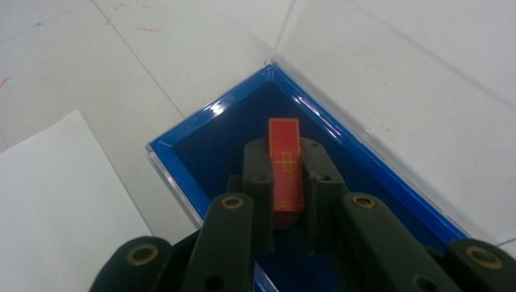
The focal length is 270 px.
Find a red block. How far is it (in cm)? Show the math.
Pixel: (284, 127)
Edge pixels: (283, 119), (289, 226)
Size in pixels = √((289 - 283)² + (226 - 119)²) = 107 px
True size ≈ 3.8 cm
Depth = focal length × true size / size in pixels = 270 × 3.8 / 107 = 9.6 cm
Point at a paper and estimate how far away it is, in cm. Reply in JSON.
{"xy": [71, 217], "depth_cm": 13.5}
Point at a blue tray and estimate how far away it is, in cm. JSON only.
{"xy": [197, 151], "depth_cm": 13.2}
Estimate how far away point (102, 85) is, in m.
0.17
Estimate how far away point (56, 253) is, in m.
0.13
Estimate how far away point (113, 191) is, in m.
0.14
